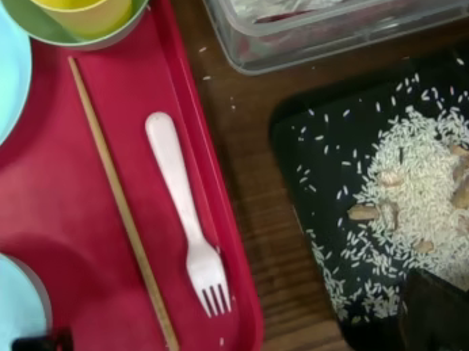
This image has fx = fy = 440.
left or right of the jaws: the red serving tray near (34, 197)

left

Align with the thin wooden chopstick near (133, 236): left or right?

left

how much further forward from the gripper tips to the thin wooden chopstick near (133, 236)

19.5cm

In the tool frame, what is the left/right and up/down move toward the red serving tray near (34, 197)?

left 12.1cm and down 12.0cm

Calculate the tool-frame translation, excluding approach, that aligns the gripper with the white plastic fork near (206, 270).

right 1.2cm and down 15.6cm

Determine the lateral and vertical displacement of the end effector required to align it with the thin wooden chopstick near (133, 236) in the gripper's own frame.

left 4.2cm and down 14.1cm

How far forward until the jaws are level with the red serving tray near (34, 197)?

21.6cm

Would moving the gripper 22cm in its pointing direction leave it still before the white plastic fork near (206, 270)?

nope

